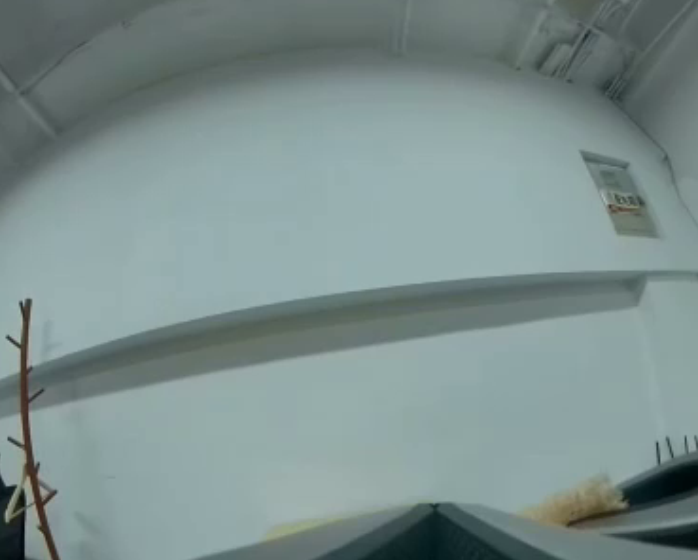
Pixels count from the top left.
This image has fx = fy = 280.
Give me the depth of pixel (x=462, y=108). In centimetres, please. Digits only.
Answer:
133.5
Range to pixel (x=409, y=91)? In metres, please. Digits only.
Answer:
1.384
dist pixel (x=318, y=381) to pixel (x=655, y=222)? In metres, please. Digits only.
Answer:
1.949
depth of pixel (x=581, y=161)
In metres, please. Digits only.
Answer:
1.218
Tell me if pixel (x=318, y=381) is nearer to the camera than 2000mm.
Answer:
Yes
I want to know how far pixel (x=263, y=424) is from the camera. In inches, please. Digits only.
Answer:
36.7
